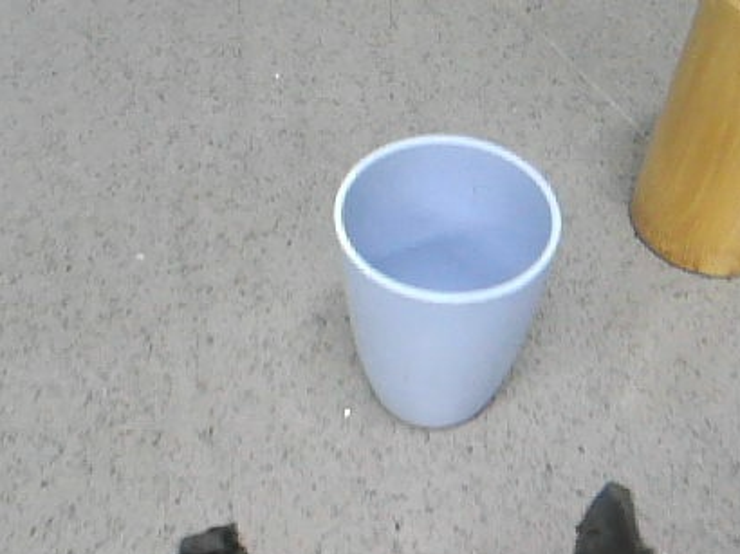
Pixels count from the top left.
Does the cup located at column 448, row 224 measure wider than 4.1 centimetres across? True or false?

True

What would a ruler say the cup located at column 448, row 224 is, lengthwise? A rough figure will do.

11 centimetres

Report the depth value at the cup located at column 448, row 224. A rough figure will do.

35 centimetres

